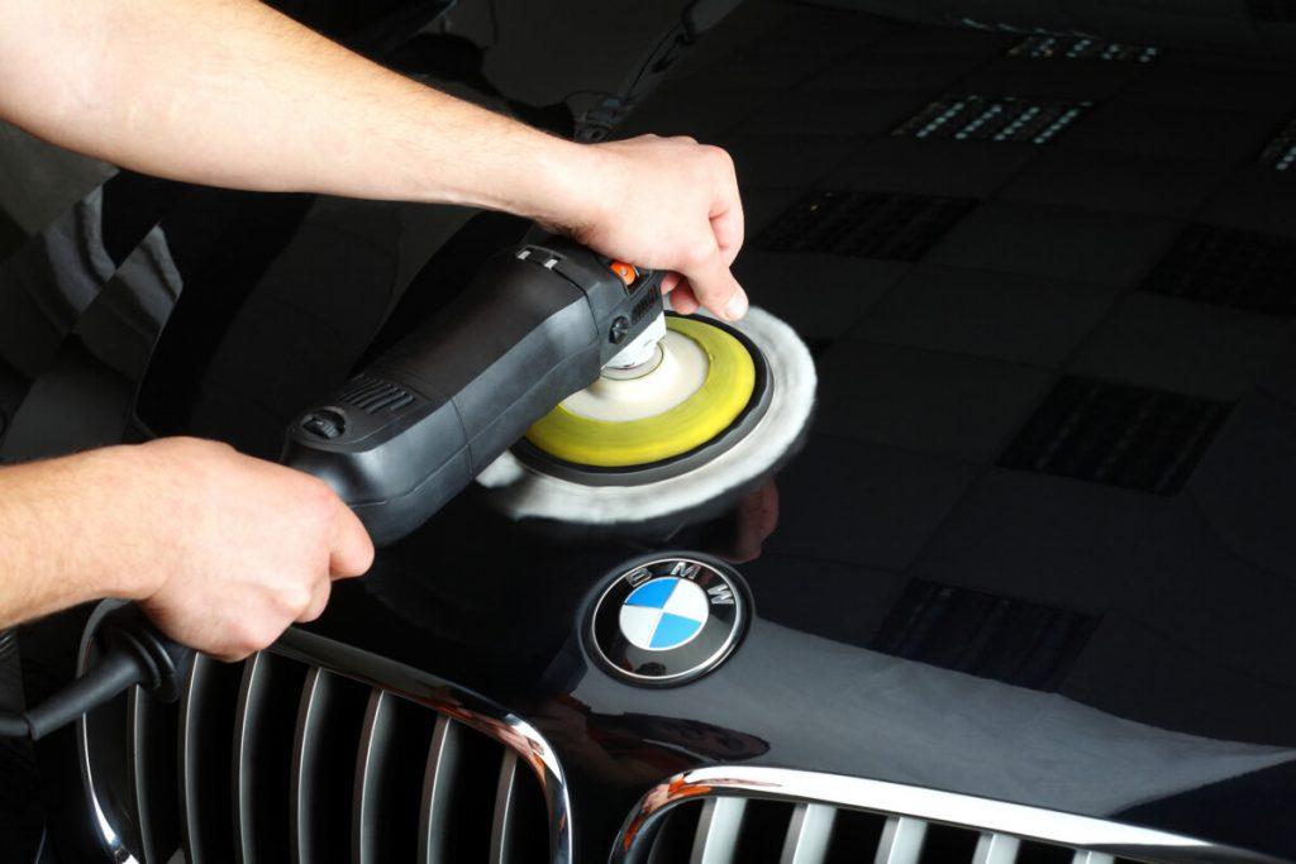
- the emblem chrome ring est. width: 0.083m
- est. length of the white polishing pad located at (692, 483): 0.174m
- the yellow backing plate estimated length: 0.116m
